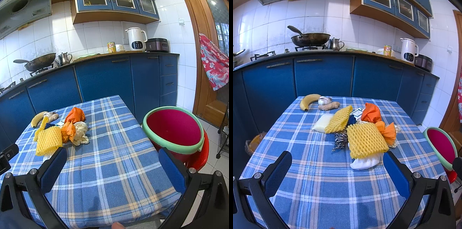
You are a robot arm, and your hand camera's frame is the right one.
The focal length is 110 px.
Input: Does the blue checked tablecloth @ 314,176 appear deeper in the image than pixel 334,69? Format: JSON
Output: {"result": false}
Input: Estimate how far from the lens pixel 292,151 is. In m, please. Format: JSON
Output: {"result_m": 0.236}
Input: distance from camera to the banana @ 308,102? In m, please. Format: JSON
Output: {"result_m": 0.449}
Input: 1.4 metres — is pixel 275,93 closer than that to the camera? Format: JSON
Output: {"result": true}
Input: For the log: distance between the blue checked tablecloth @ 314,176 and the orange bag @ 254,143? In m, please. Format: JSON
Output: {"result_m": 0.738}
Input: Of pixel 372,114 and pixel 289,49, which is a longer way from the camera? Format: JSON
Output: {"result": "pixel 289,49"}
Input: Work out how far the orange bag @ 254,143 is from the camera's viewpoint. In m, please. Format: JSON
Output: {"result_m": 0.575}
